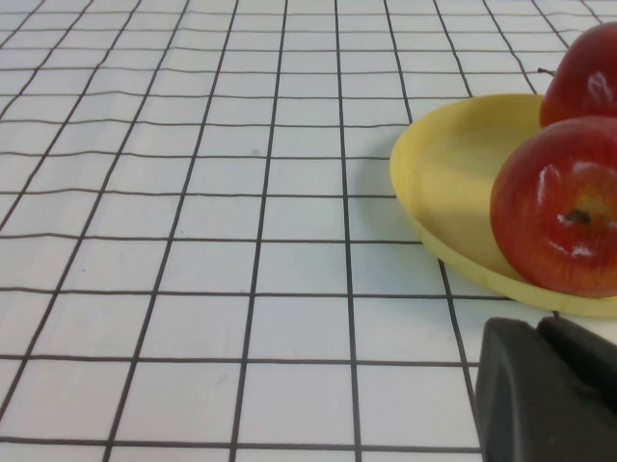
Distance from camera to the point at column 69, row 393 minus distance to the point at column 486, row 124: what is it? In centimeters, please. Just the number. -13.9
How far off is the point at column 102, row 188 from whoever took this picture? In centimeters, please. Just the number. 35.9
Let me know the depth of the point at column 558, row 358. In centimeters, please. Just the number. 9.2
